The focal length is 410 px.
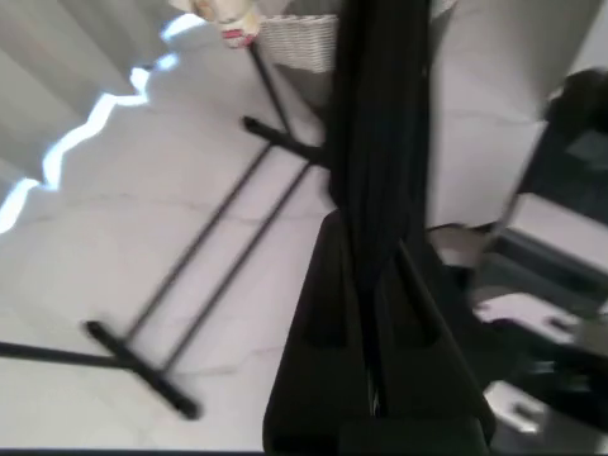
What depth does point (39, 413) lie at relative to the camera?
3.433 feet

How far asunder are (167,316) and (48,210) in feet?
1.862

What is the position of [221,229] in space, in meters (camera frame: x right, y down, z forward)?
(-0.225, 0.004, 1.136)

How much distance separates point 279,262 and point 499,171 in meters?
0.606

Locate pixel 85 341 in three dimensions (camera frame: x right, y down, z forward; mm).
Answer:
(-576, 299, 1104)

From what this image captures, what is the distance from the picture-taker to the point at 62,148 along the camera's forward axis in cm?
136.9

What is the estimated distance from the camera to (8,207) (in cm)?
131.4

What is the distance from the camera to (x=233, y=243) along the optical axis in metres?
1.110

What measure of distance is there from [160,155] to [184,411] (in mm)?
751

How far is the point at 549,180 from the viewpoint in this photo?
0.487m

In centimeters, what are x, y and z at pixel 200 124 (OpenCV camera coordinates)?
(-32.1, -32.4, 130.1)

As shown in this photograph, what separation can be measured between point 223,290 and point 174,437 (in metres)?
0.352

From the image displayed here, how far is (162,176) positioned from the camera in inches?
49.45

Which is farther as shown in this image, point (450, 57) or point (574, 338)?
point (450, 57)

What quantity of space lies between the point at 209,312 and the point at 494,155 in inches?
32.84

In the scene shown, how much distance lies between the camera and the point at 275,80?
128.5cm

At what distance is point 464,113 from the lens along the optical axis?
1.118 metres

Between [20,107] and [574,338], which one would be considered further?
[20,107]

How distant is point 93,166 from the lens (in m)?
1.329

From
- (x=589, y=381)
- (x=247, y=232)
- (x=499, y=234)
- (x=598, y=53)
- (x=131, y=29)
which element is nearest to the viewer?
(x=589, y=381)

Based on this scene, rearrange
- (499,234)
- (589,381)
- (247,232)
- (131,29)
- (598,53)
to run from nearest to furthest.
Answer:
(589,381), (499,234), (598,53), (247,232), (131,29)

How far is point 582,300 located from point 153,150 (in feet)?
3.939

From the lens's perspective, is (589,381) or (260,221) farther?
(260,221)
